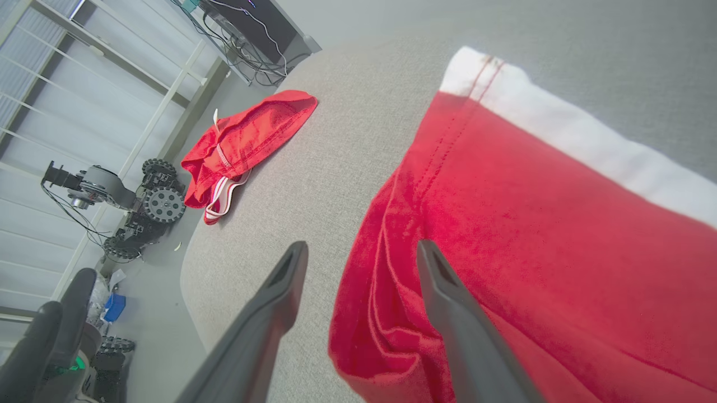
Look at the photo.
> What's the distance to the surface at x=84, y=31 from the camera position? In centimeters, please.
Maybe 153.3 centimeters.
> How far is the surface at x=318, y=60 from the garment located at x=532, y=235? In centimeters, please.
About 47.5 centimeters apart.
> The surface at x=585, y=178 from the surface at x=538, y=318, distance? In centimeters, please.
Approximately 8.1 centimeters.
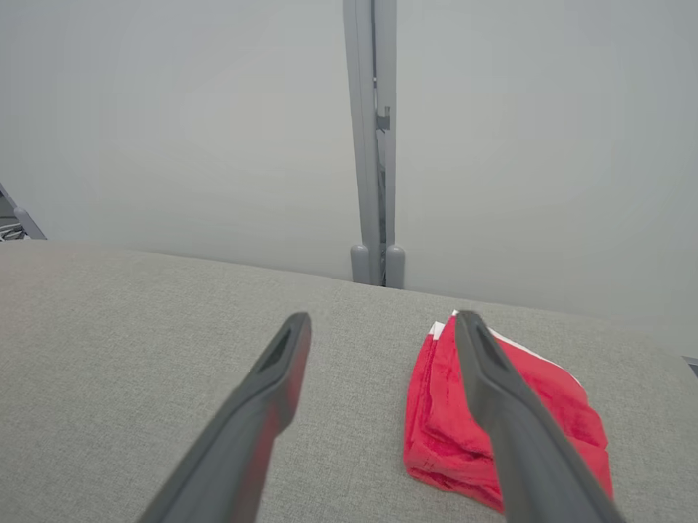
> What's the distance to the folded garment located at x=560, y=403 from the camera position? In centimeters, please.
Maybe 26.3 centimeters.
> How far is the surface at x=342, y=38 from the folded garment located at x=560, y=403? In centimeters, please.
About 53.2 centimeters apart.
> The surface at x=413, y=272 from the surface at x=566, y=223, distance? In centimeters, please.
Approximately 30.9 centimeters.
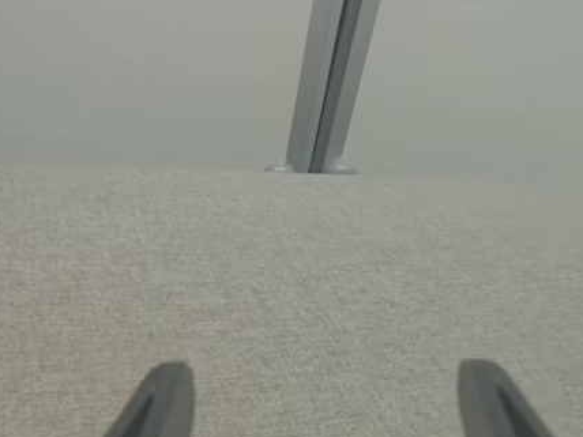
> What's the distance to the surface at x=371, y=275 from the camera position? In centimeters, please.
Maybe 27.8 centimeters.
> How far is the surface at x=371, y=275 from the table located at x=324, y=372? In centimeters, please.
About 7.0 centimeters apart.
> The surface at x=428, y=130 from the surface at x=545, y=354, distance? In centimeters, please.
Approximately 52.1 centimeters.
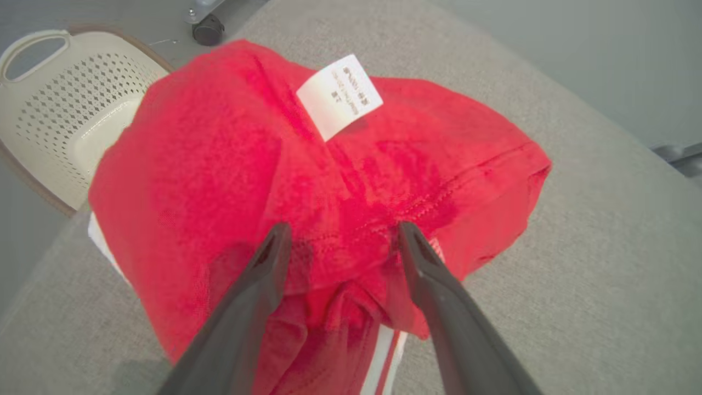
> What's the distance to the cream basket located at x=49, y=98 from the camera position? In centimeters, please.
Maybe 43.3 centimeters.
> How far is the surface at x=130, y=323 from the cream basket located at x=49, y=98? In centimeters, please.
About 54.6 centimeters apart.
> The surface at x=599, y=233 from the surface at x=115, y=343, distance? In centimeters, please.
Approximately 31.7 centimeters.
